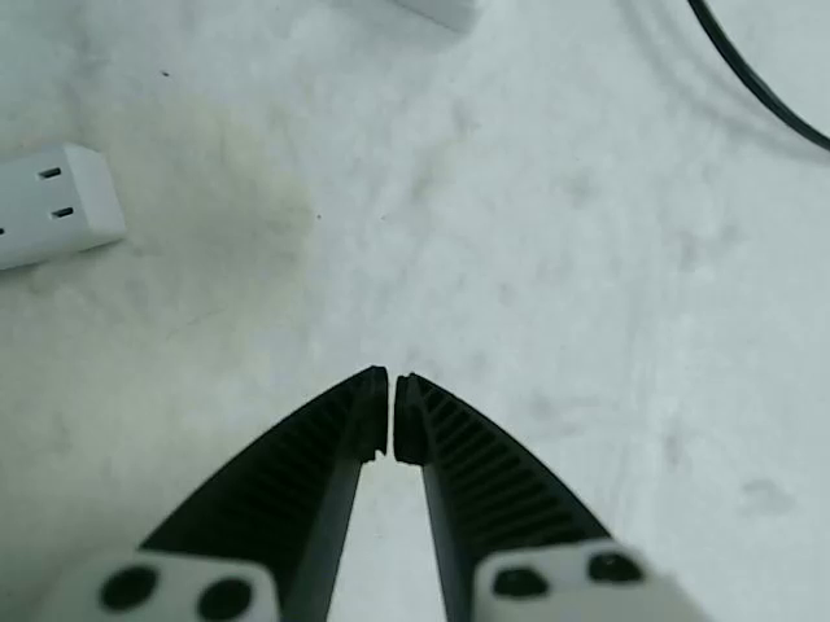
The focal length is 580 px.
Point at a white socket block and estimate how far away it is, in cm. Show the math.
Location: (59, 200)
Edge pixels: (37, 151), (65, 254)
Size in the image = √((65 − 37)² + (254 − 151)²) = 107 px
Real size ≈ 3.1 cm
Depth = focal length × real size ÷ size in the image = 580 × 3.1 ÷ 107 = 16.8 cm
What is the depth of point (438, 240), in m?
0.202
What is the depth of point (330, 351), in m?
0.202
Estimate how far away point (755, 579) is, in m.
0.215
